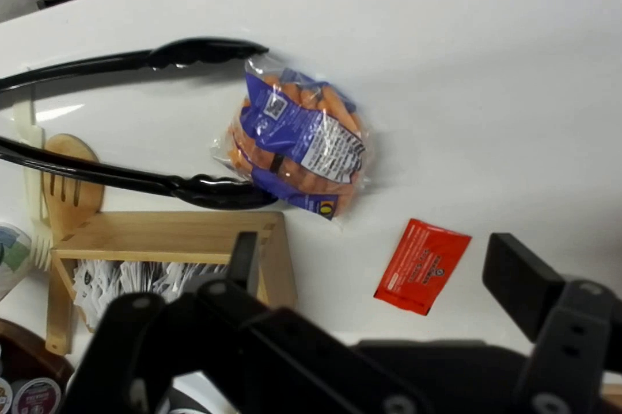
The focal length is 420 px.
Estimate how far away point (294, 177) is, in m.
0.27
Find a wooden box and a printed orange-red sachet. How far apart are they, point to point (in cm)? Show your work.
Wooden box: at (167, 227), depth ≈ 33.4 cm
Printed orange-red sachet: at (424, 267), depth ≈ 32.1 cm
Difference in the image plane ≈ 20.1 cm
Depth difference = 33.4 − 32.1 = 1.3 cm
Distance = √(difference in the image plane² + depth difference²) = √(20.1² + 1.3²) = 20.1 cm
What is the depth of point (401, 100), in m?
0.27
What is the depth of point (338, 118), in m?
0.26
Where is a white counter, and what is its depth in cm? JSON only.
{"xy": [524, 115], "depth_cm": 25.5}
